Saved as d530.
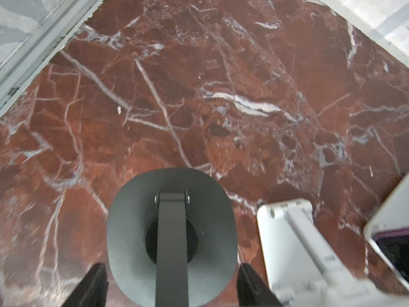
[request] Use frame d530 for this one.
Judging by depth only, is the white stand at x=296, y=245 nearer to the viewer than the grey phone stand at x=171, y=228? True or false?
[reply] false
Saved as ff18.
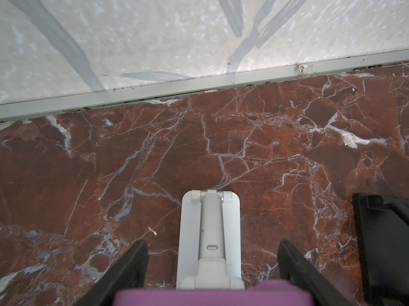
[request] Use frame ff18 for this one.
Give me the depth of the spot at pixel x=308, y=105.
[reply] about 241 mm
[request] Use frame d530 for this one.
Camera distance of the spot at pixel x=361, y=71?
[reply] about 326 mm
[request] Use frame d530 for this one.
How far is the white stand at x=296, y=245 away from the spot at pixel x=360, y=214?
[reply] about 114 mm
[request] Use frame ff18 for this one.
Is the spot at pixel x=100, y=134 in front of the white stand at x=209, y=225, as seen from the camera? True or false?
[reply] false
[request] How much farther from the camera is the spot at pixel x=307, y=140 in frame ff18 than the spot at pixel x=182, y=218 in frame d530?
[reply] 112 mm
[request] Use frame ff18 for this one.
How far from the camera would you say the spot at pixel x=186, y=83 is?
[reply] about 266 mm
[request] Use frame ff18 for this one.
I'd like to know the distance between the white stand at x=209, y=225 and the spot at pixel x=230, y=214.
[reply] about 45 mm
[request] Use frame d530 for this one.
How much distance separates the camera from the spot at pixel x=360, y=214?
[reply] about 292 mm
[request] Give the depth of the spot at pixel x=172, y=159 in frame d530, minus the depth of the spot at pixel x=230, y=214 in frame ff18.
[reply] 56 mm
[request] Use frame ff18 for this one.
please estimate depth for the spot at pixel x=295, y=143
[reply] about 226 mm
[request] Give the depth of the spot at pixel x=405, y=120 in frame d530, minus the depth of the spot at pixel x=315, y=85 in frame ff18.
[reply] 78 mm
